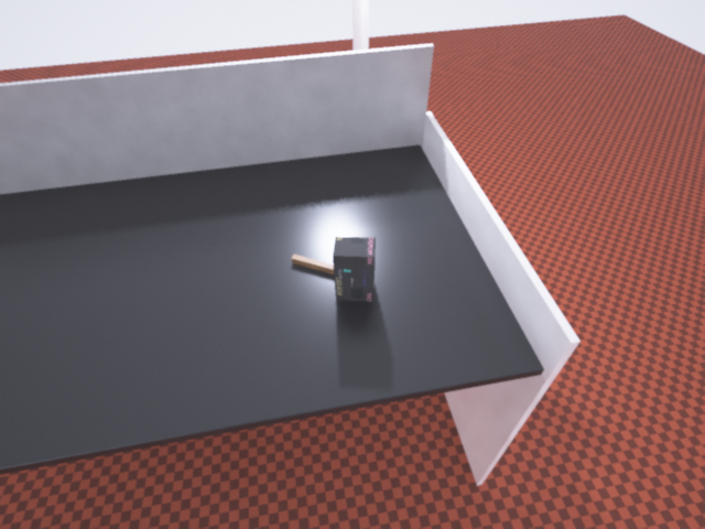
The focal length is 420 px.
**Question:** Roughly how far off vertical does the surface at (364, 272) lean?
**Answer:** about 0 deg

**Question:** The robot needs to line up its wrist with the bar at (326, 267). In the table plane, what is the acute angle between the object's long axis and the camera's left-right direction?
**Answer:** about 21 deg

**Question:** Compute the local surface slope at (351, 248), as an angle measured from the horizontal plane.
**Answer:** about 0 deg

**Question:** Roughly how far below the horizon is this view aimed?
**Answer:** about 47 deg

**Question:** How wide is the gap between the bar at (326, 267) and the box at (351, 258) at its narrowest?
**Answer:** about 2.3cm

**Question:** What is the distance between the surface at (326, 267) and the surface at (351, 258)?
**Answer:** about 19.6cm

